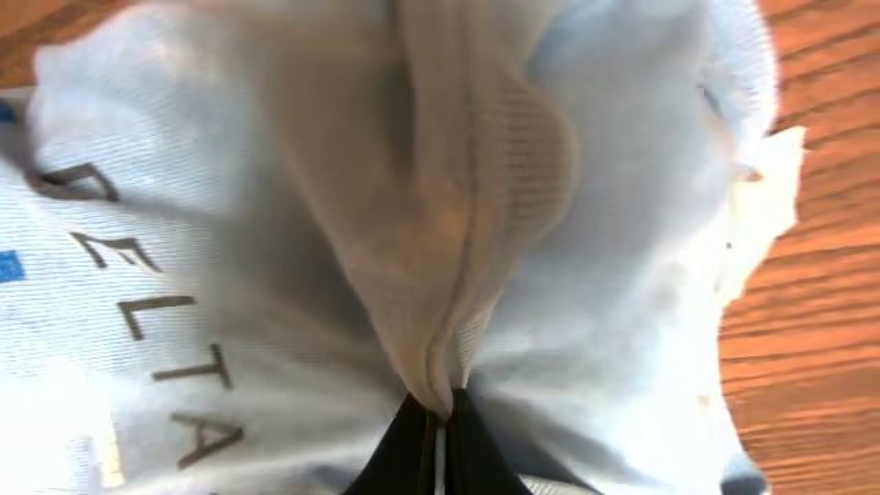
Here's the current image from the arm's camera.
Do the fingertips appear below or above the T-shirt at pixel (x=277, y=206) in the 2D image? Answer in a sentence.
In the 2D image, the fingertips are below the T-shirt at pixel (x=277, y=206).
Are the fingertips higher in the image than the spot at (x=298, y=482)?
Yes.
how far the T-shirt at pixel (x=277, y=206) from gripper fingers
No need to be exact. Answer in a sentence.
From the end effector fingertips to the T-shirt at pixel (x=277, y=206) it is 5 centimeters.
